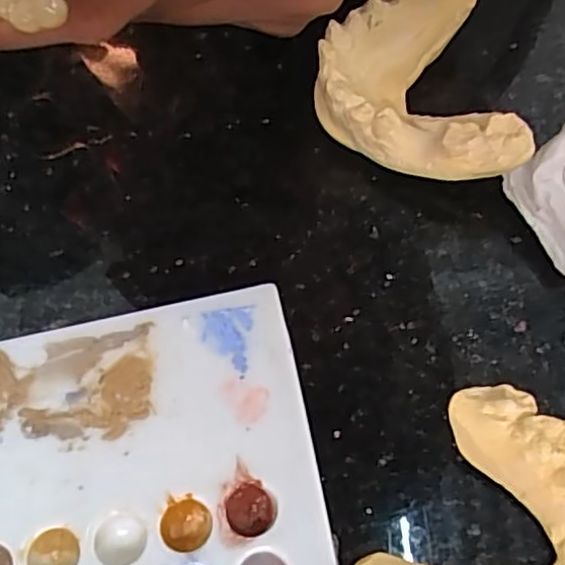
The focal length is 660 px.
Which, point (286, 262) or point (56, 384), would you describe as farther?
point (286, 262)

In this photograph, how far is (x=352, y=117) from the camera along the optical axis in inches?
6.70

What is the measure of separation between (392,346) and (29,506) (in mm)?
89

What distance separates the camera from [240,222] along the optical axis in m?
0.181

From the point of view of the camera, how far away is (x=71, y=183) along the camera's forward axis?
0.624 feet

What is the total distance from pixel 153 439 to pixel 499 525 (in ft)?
0.250

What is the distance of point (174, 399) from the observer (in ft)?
0.480

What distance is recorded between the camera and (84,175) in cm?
19.1

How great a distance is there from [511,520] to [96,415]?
9.2cm

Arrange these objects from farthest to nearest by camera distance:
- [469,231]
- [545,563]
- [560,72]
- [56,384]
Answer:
[560,72] > [469,231] > [56,384] > [545,563]

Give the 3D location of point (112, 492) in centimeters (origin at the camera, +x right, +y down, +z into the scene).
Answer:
(-3.6, 4.4, 13.8)

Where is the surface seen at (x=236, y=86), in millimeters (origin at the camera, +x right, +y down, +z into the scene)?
(-14, -60, 202)

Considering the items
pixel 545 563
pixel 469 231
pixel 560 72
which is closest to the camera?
pixel 545 563

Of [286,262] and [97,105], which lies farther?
[97,105]

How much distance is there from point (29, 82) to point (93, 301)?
82 millimetres

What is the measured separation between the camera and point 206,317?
15.5 cm

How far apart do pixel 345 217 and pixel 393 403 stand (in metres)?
0.053

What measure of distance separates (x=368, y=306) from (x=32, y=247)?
0.305ft

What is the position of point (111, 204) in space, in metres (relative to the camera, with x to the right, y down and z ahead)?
(-0.048, -0.022, 0.186)

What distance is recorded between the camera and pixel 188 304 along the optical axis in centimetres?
15.8

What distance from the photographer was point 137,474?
0.139 metres

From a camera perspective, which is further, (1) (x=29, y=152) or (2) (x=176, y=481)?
(1) (x=29, y=152)

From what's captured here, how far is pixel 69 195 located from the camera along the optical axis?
0.189 m
